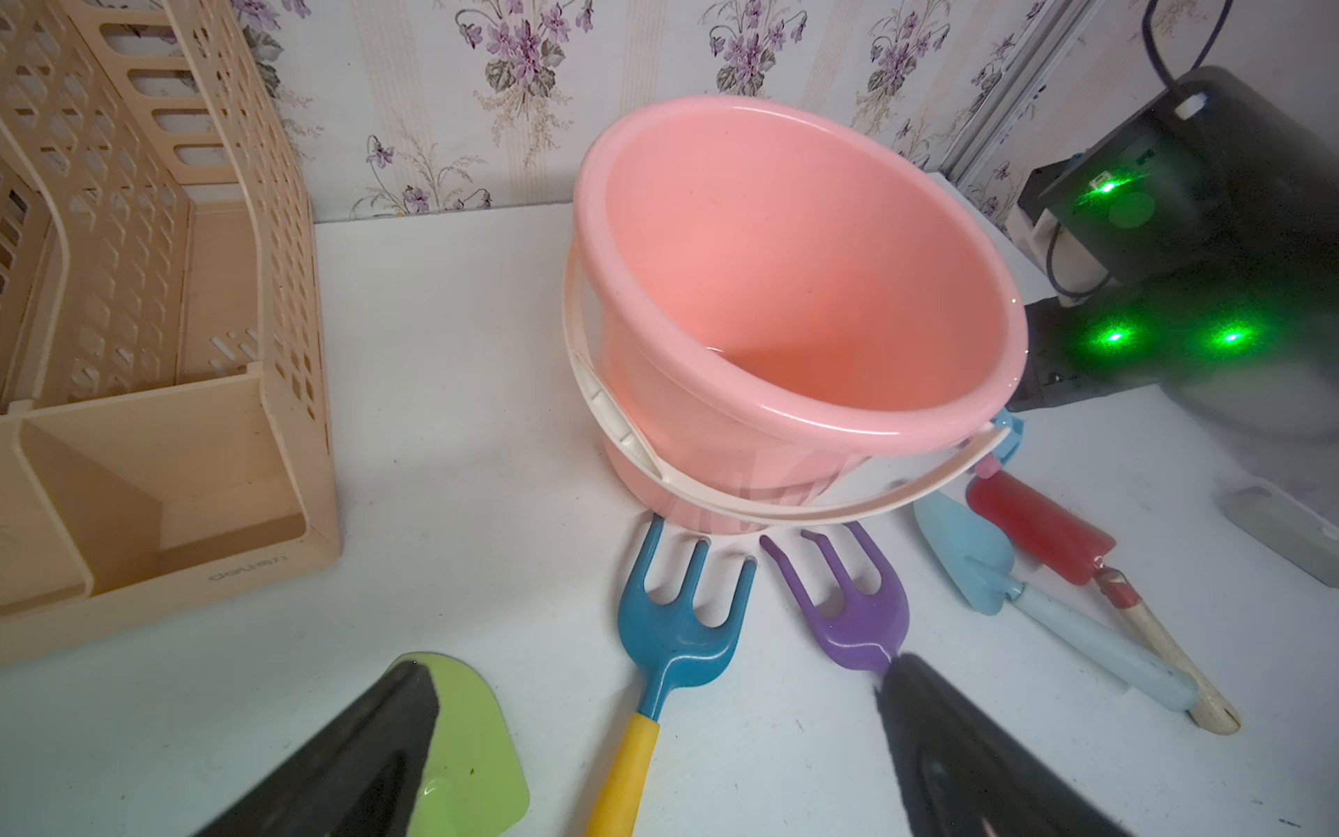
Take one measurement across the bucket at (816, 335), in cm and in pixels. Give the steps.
True span ≈ 22.2 cm
Opposite edges: (566, 332), (1012, 281)
Span in pixels = sqrt((1012 - 566)^2 + (332 - 281)^2) = 449 px
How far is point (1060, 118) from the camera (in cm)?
63.1
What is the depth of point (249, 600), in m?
0.25
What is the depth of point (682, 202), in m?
0.28
